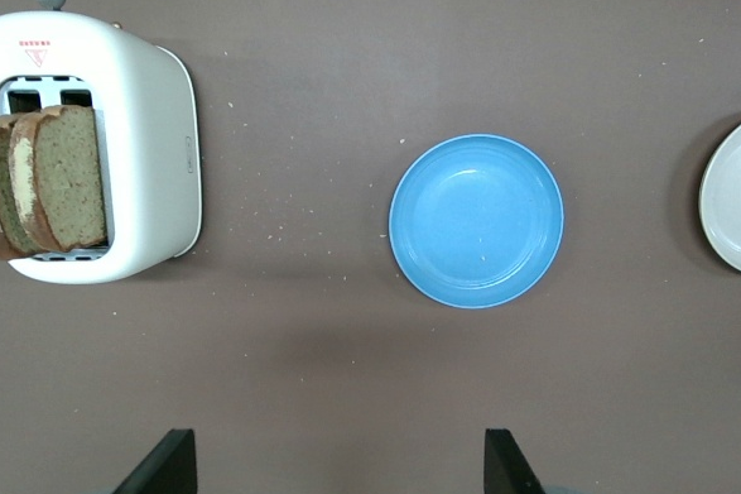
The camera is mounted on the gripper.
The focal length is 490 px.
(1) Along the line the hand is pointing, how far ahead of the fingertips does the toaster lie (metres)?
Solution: 0.234
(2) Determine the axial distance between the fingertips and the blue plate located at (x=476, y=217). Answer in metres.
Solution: 0.413
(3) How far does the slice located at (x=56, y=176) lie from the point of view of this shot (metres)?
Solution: 0.349
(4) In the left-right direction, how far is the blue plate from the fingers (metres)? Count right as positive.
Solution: 0.129
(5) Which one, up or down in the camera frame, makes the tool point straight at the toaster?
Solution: up
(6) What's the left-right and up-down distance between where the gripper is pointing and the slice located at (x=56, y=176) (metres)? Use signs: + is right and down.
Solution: [-0.218, -0.102]
